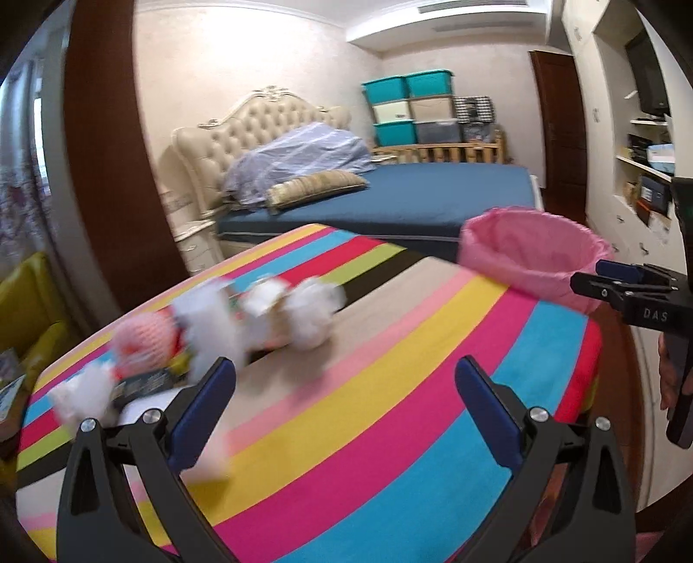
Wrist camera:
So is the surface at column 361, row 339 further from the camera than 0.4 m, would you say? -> nope
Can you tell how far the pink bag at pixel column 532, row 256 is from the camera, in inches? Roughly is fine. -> 16 in
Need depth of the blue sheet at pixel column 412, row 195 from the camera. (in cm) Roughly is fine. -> 116 cm
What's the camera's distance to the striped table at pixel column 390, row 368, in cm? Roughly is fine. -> 21 cm
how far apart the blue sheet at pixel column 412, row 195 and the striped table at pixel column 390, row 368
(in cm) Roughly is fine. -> 109 cm
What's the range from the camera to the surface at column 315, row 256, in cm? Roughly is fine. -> 43 cm
